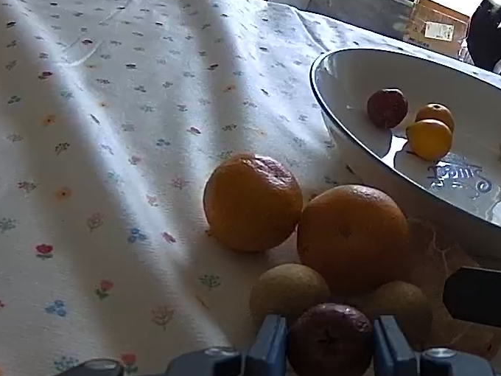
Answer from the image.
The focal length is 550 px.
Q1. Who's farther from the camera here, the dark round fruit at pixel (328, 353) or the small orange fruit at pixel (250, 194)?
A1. small orange fruit

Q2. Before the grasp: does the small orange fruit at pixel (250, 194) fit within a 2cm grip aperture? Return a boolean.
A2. false

